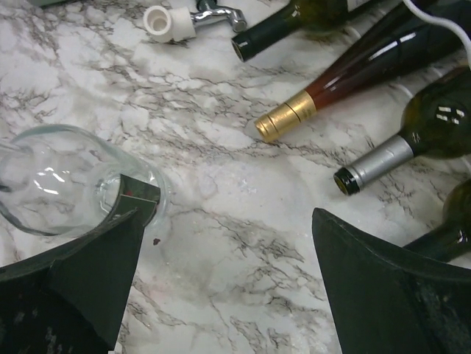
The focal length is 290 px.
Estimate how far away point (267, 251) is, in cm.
31.8
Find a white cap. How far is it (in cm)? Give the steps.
Position in the image: (167, 25)
Endpoints: (144, 24), (192, 24)
Size in the image = 192 - 144 = 48 px
Actual size ≈ 5.8 cm
Distance from the camera = focal length * actual size / size in the image = 290 * 5.8 / 48 = 35.0 cm
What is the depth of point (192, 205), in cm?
34.3
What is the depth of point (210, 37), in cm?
38.5
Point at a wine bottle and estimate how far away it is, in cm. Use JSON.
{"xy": [319, 15], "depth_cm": 30.0}
